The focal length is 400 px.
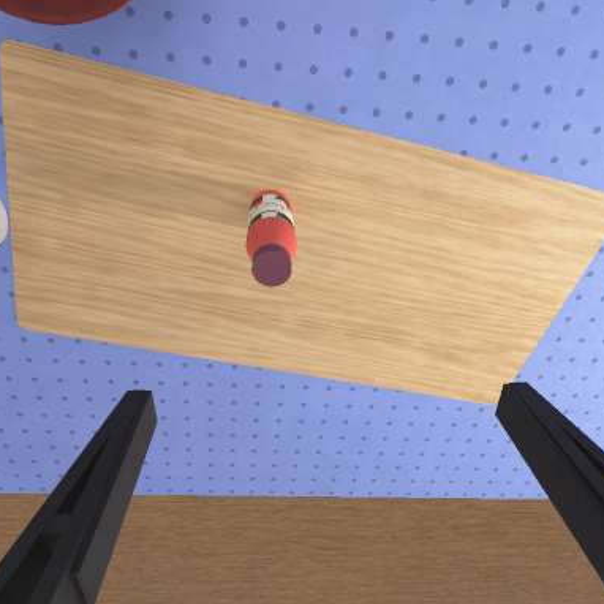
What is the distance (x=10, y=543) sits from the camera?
6.999 ft

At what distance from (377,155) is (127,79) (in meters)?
0.242

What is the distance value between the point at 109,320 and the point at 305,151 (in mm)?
299

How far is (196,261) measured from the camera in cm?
43.2

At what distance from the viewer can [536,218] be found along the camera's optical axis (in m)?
0.437

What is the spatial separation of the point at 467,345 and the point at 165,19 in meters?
0.487

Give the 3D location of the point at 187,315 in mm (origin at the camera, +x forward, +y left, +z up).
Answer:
(469, 136, -14)

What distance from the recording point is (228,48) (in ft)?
1.065

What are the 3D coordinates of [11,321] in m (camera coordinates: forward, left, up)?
(0.456, 0.341, -0.021)

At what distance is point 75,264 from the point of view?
423mm

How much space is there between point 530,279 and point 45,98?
21.33 inches

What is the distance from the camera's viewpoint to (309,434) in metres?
0.595

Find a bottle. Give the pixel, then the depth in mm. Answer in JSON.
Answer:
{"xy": [271, 237], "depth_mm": 304}

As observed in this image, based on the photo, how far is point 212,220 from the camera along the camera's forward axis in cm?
40.8

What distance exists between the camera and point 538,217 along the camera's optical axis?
43.6 cm
